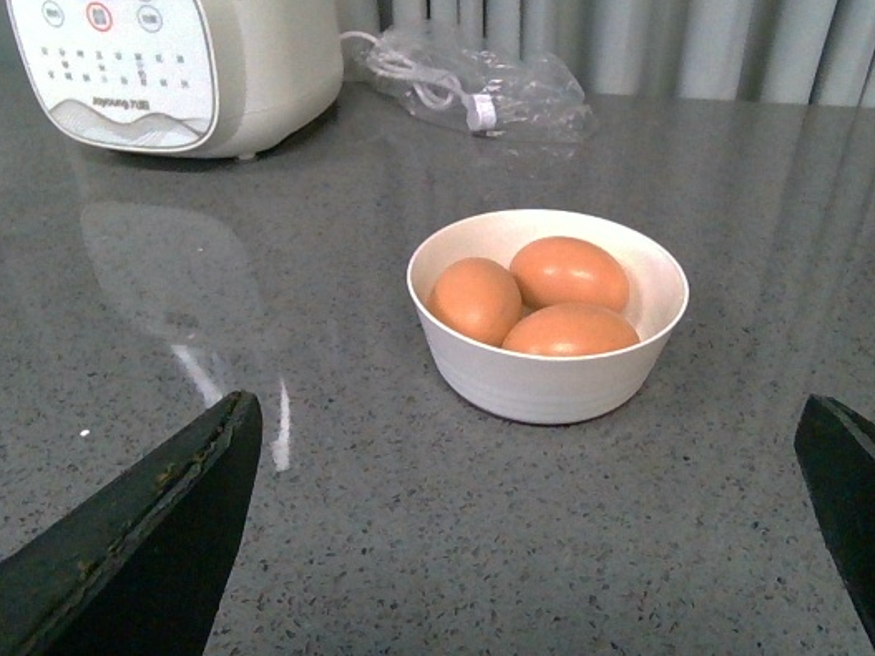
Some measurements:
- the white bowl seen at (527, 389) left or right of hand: right
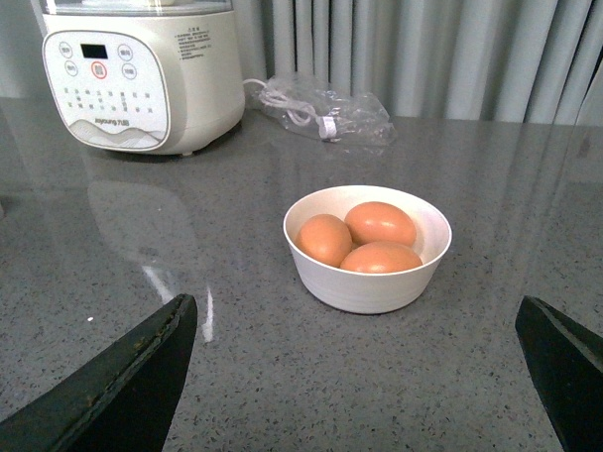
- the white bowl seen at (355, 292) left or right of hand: right
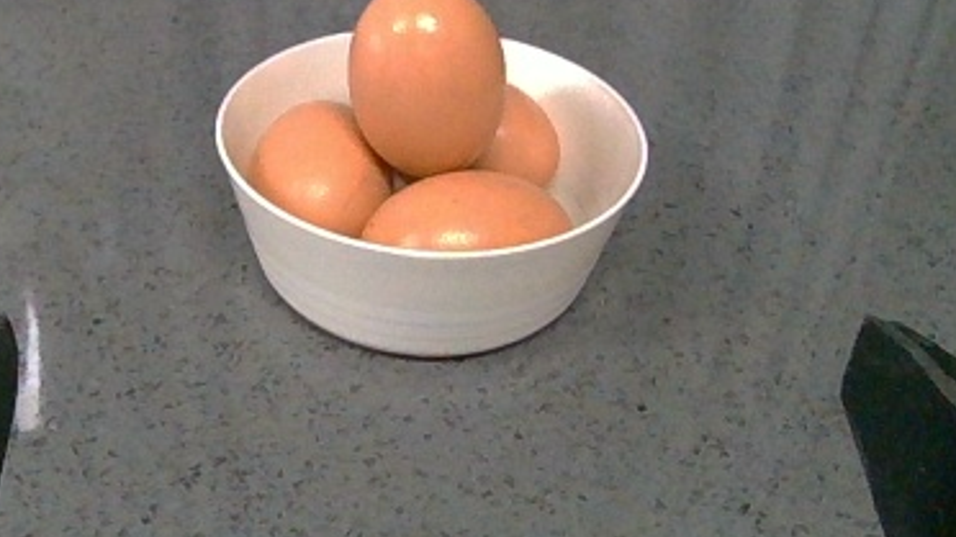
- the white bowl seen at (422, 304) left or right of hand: right
